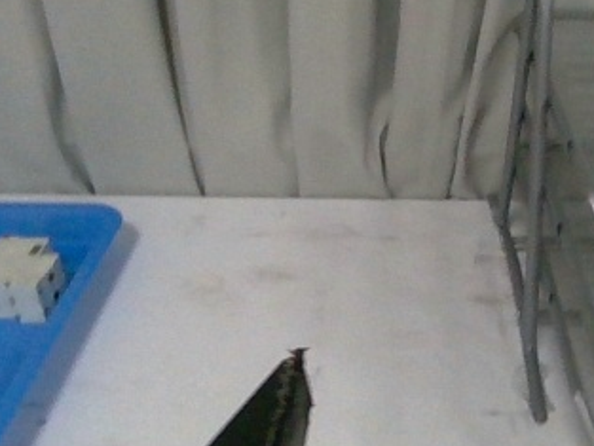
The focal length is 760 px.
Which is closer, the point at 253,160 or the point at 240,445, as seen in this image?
the point at 240,445

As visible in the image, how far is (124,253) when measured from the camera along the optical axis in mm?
674

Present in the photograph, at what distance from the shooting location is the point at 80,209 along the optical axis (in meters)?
0.686

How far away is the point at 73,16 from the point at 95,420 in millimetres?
322

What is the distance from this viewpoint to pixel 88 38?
2.101 ft

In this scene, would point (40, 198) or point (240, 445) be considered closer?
point (240, 445)

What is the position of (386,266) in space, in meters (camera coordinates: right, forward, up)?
(0.076, 0.636, -0.036)

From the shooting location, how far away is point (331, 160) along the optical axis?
2.256 feet

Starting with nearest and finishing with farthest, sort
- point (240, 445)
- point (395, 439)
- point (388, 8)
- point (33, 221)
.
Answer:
point (240, 445) → point (395, 439) → point (388, 8) → point (33, 221)

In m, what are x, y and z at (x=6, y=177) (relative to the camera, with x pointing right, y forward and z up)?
(-0.277, 0.758, 0.044)

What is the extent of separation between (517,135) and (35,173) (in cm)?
45.2

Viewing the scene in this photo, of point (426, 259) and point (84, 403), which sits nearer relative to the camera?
point (84, 403)

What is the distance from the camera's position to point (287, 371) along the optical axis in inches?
3.89

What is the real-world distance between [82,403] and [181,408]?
2.68 inches

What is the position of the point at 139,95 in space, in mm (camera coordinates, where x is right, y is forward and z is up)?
(-136, 675, 111)

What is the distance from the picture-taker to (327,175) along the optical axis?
2.310 ft

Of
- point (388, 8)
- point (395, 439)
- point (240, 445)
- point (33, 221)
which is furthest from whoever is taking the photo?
point (33, 221)

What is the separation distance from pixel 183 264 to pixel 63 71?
0.636ft

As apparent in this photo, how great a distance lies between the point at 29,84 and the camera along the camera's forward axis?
2.214ft

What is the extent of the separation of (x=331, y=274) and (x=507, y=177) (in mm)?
168

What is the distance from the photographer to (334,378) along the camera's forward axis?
0.532 m

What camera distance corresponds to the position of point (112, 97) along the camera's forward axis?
26.63 inches
